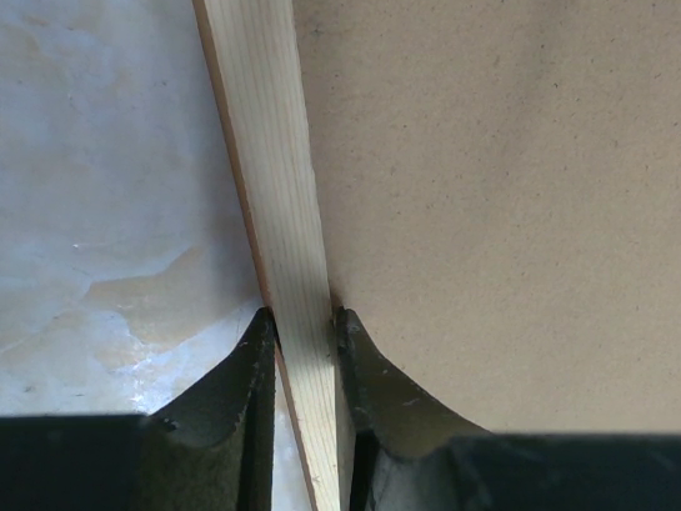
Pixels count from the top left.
The spot at (612, 195) and the spot at (396, 119): which of them is farther from the lens?
Answer:
The spot at (612, 195)
Estimate, in the real 3D scene, the distance from the spot at (612, 195) to the spot at (396, 119). I need it in meters.
Answer:
Around 0.083m
Estimate the camera's range to the spot at (215, 345). I need it in meters.
Answer:
Around 0.155m
